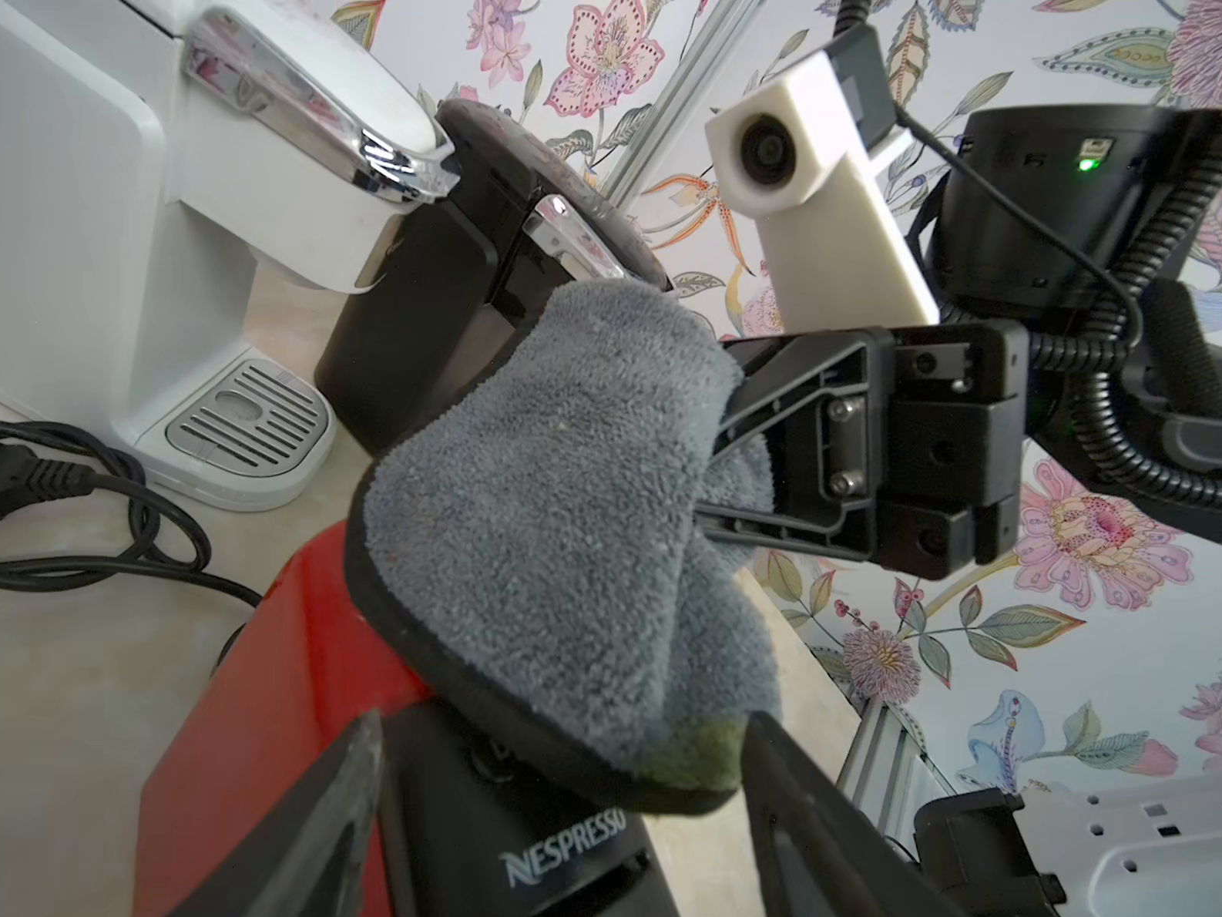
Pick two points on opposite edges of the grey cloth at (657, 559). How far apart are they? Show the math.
Physical size ≈ 8.9 cm
Edge pixels: (471, 393), (775, 665)
Apparent size = sqrt((775 - 471)^2 + (665 - 393)^2) = 408 px
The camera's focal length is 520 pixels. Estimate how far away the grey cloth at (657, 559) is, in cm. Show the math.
Distance = focal length * physical size / apparent size = 520 * 8.9 / 408 = 11.3 cm
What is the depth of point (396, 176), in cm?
22.6
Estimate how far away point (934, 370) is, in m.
0.144
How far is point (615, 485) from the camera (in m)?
0.108
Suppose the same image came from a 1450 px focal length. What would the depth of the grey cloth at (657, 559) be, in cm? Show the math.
Distance = focal length * physical size / apparent size = 1450 * 8.9 / 408 = 31.6 cm
